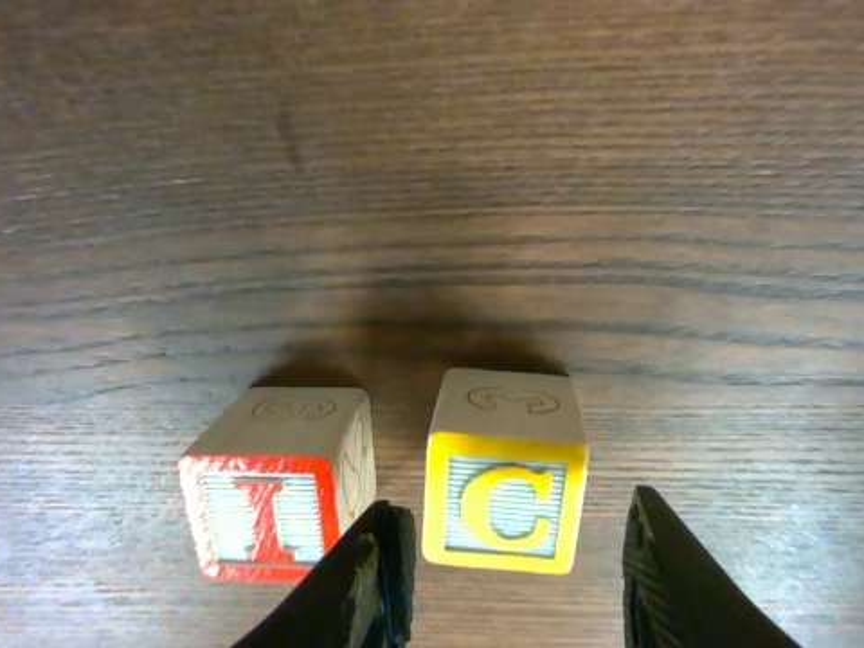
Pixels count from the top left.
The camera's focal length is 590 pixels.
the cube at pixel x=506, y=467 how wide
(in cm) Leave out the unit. 3.0
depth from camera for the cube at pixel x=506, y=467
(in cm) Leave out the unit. 10.8
